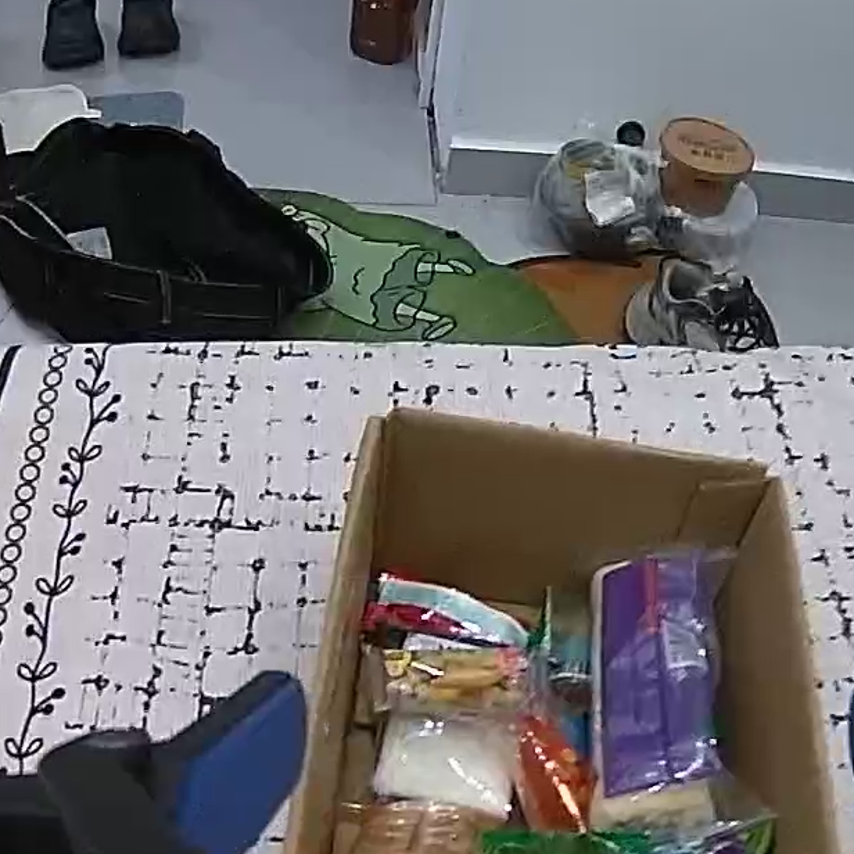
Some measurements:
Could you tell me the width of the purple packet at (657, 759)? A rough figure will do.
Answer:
My estimate is 4 cm.
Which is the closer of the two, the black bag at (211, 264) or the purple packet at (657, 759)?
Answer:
The purple packet sits closer.
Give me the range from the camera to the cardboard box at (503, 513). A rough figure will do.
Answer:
41 cm from the camera.
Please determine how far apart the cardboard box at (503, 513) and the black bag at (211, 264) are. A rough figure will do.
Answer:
80 cm
